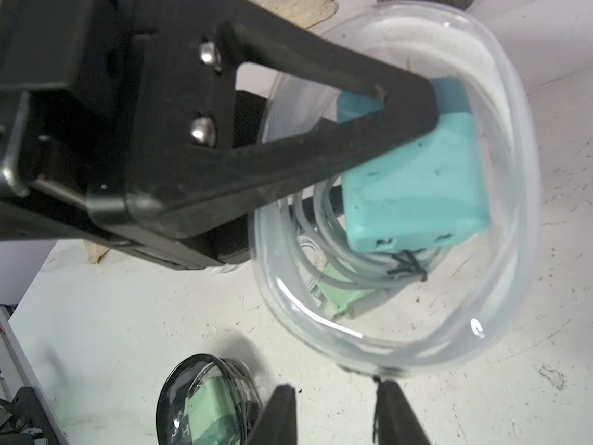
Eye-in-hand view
how much to move the arm left or right and up or down so it lines up with the light blue charger at column 412, row 195
Right: 2.2 centimeters, up: 4.5 centimeters.

How much approach distance remains between the fingertips and the light blue charger at column 412, row 195?
Roughly 2.7 centimeters.

